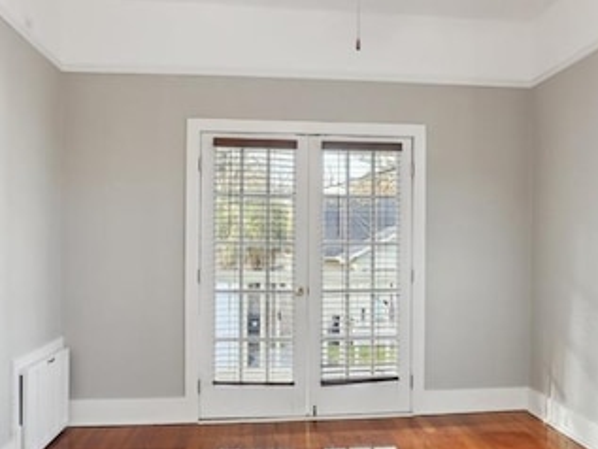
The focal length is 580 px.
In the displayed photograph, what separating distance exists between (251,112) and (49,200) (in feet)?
4.75

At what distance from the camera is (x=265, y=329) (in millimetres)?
4116

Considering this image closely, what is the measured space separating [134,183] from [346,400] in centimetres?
215

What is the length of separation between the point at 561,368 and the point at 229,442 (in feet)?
7.48

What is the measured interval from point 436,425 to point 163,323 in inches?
80.5

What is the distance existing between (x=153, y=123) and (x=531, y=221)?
9.34 ft

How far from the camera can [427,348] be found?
4193 mm

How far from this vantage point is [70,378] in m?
4.07

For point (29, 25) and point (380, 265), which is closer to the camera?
point (29, 25)

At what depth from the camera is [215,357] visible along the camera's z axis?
4117mm

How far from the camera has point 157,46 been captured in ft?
13.5

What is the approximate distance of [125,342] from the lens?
13.4ft

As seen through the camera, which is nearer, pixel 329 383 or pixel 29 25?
pixel 29 25

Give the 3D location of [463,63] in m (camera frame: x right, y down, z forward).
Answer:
(1.22, -1.18, 4.21)

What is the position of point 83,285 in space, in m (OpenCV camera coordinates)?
(-1.46, 0.43, 4.09)

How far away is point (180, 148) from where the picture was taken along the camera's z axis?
4143 millimetres

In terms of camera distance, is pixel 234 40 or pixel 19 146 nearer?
pixel 19 146

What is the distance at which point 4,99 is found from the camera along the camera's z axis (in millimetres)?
3247

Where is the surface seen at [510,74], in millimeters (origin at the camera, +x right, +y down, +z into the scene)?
(1586, -1115, 4240)

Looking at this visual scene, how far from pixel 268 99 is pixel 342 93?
531 mm

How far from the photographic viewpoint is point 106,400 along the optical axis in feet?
13.3
